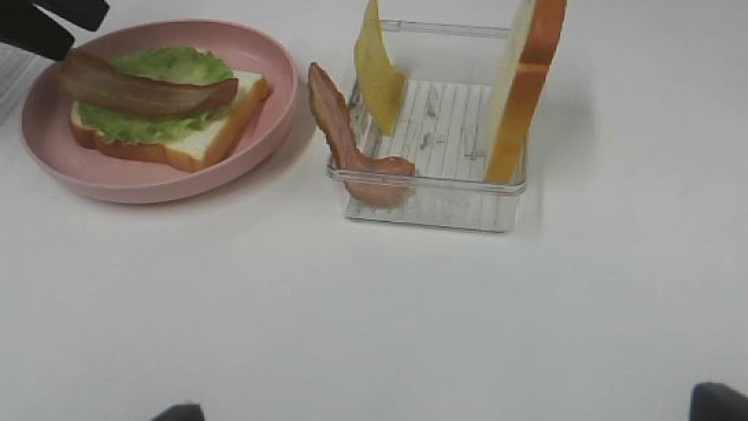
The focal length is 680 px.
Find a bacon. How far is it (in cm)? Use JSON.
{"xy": [92, 81], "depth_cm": 52.2}
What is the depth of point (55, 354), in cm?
41.1
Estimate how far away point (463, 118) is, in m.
0.560
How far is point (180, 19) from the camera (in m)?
0.591
